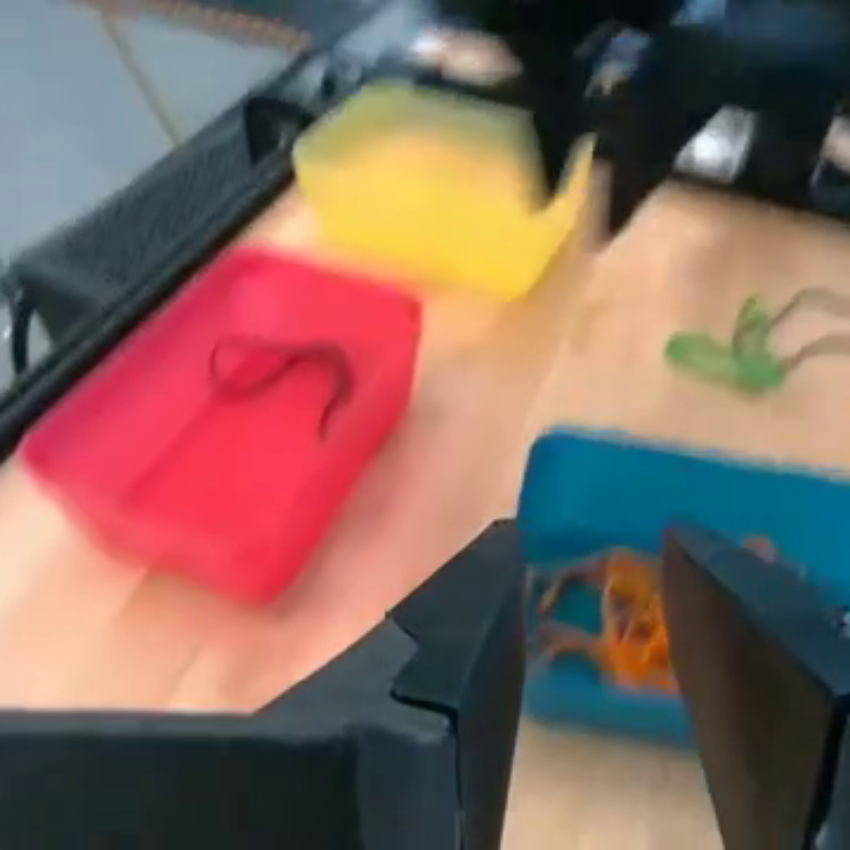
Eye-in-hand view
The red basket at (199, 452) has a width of 14 cm.
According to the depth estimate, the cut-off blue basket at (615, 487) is 39 cm from the camera.
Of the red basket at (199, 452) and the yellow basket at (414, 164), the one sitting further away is the yellow basket.
